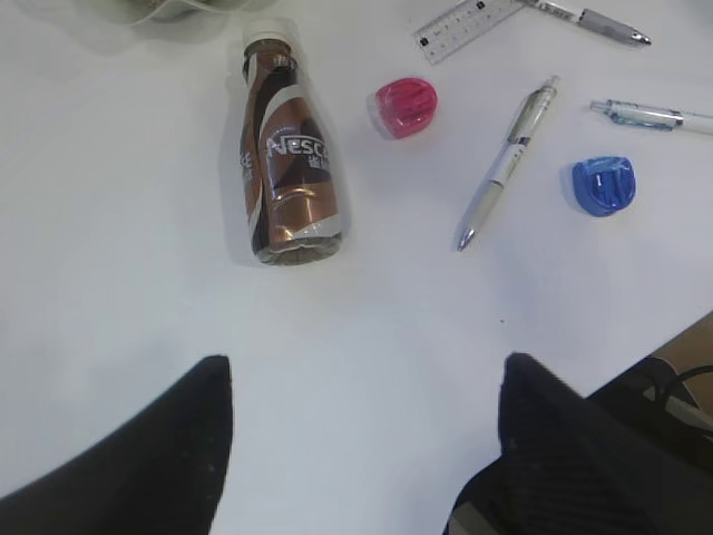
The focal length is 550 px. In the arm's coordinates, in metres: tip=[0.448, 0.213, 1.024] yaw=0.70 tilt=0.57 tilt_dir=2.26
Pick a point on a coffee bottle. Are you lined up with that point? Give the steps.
Coffee bottle: pixel (291, 200)
Spot straight below the gripper: (358, 374)
Offset right in the image: about -0.041 m
Offset up in the image: about 0.103 m
Image right, in the arm's axes = (cos(yaw), sin(yaw)) = (cos(0.70), sin(0.70)) = (0.765, 0.644)
Image up, in the arm's axes = (-sin(yaw), cos(yaw)) = (-0.644, 0.765)
Move = offset right * image right + offset up * image up = -0.041 * (0.765, 0.644) + 0.103 * (-0.644, 0.765) = (-0.098, 0.052) m
Goal = tip + move = (0.448, 0.213) + (-0.098, 0.052) = (0.350, 0.265) m
Distance to move = sqrt((-0.098)^2 + 0.052^2) = 0.111 m
Lined up (within 0.02 m)? 0.111 >= 0.02, so no
